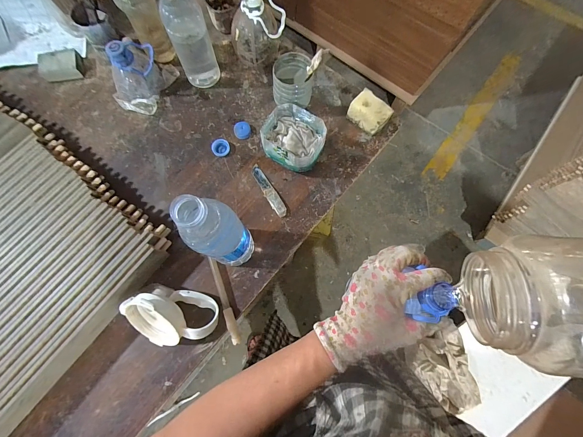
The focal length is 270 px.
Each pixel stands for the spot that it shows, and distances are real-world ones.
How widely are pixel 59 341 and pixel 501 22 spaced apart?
2263 mm

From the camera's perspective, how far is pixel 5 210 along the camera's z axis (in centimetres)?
40.3

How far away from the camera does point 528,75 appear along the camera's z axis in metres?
1.474

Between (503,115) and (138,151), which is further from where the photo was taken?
(503,115)

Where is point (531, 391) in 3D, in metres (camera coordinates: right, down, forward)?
(0.746, 0.539, 0.836)

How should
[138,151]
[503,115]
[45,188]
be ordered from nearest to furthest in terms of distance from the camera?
[45,188] → [138,151] → [503,115]

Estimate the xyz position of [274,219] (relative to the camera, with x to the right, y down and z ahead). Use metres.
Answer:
(-0.028, 0.002, 0.458)

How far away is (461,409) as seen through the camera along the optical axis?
0.786m

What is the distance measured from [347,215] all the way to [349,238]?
11.1 cm

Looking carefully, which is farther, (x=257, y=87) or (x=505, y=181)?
(x=505, y=181)

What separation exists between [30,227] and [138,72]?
0.302 meters

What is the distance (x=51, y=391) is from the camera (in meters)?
0.379

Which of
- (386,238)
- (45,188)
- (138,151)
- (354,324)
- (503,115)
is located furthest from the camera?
(503,115)

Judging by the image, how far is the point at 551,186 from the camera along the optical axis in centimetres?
101.2

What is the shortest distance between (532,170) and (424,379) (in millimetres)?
1056

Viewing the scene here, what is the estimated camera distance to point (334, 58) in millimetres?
1455

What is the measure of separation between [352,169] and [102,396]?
0.523 m

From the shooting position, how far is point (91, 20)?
1.514 feet

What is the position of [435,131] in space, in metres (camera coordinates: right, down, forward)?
(0.742, -0.449, 1.385)

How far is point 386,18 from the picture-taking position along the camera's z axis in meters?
1.150

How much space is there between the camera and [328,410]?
271mm

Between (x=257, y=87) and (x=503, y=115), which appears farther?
(x=503, y=115)

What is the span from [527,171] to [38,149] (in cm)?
169.3
